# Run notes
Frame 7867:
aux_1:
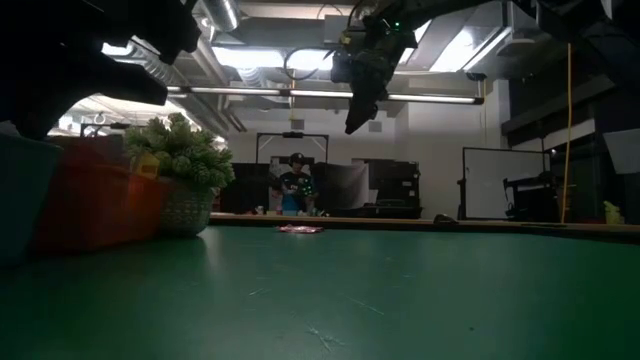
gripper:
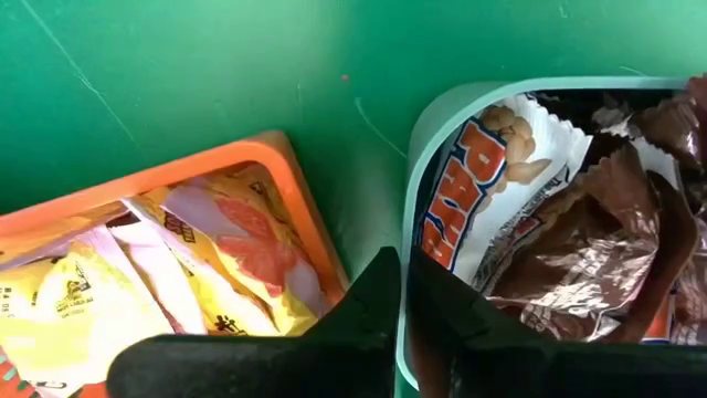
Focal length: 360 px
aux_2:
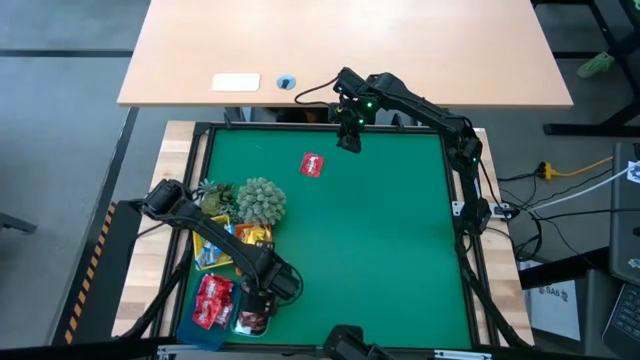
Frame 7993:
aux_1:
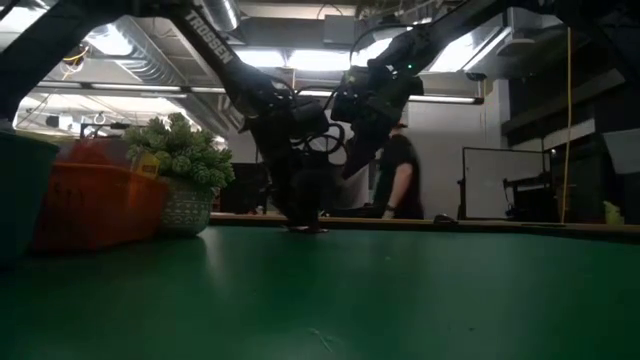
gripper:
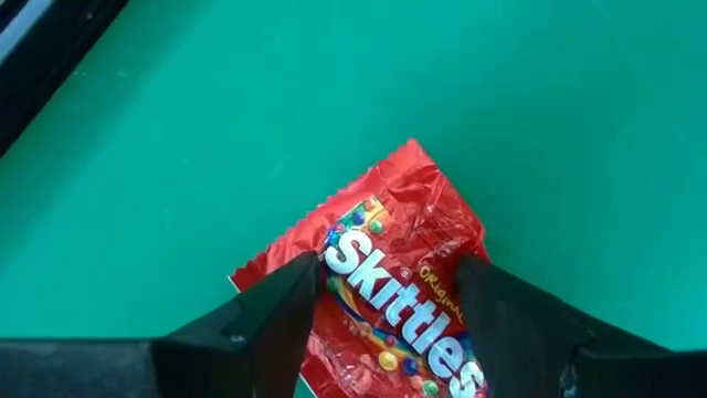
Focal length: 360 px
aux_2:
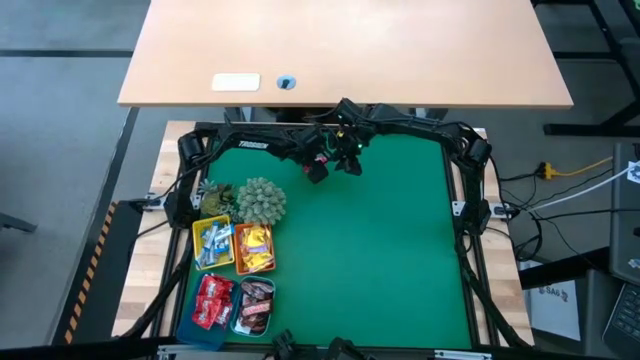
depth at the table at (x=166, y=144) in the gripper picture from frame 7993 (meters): 0.126
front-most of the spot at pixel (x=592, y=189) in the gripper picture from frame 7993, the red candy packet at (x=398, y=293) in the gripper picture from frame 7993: red candy packet at (x=398, y=293) in the gripper picture from frame 7993
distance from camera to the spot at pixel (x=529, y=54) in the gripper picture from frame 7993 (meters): 0.122
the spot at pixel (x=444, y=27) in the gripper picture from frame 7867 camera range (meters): 0.122
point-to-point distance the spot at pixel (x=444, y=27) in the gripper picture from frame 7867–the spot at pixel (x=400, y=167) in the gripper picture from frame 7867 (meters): 0.054
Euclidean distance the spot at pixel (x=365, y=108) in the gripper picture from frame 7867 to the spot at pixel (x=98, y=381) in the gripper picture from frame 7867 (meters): 0.139
